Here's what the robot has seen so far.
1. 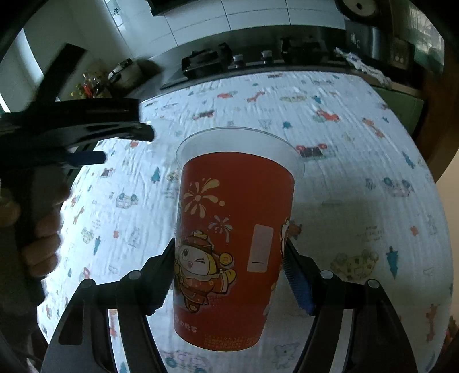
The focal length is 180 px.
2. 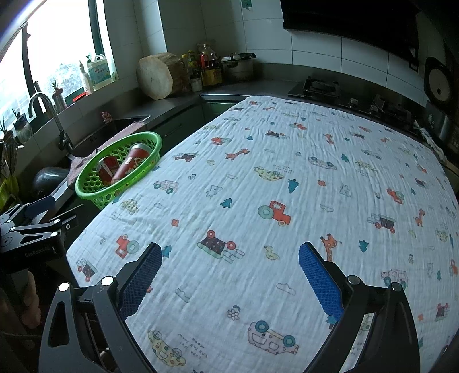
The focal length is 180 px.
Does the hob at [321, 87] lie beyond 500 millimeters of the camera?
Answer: yes
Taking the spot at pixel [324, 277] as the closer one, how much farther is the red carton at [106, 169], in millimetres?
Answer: ~329 millimeters
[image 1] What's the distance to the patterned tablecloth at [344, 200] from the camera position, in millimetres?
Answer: ~155 millimeters
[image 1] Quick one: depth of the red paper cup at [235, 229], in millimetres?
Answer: ~76 millimeters
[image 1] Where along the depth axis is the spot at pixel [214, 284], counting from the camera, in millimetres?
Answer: ~71 millimeters
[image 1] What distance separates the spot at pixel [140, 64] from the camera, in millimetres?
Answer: ~816 millimeters
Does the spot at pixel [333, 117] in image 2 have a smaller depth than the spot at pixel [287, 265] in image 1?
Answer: no
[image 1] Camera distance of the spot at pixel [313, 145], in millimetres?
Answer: ~204 millimeters
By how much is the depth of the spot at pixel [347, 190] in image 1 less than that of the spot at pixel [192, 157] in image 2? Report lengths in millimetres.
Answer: 189 millimeters
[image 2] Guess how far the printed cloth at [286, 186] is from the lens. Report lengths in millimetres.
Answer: ~260 millimeters
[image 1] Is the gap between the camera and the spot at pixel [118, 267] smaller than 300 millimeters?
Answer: yes
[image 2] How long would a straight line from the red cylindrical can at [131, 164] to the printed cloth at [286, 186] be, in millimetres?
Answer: ~325 millimeters
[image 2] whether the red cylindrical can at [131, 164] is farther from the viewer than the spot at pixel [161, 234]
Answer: yes
